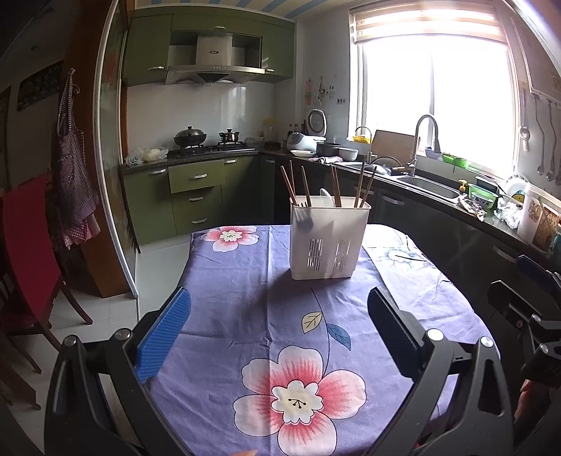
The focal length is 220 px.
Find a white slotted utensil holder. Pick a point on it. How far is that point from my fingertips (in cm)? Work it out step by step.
Where the fingertips would meet: at (278, 286), depth ≈ 13.1 cm
White slotted utensil holder: at (328, 239), depth ≈ 39.1 cm
Forward = object depth - fingertip depth = 39.1 - 13.1 = 26.0 cm
Right of the fingertips ≈ 9.1 cm
Down from the fingertips ≈ -1.8 cm
Total distance = sqrt(forward^2 + right^2 + down^2) = sqrt(26.0^2 + 9.1^2 + (-1.8)^2) = 27.6 cm
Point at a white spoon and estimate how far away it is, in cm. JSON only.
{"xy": [325, 195], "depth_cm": 41.4}
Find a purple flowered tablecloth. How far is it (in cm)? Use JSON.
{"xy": [245, 280], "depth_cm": 43.1}
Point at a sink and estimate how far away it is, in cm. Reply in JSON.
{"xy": [427, 185], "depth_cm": 110.2}
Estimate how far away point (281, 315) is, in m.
0.349
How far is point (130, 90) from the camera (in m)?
1.477
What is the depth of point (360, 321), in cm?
33.1
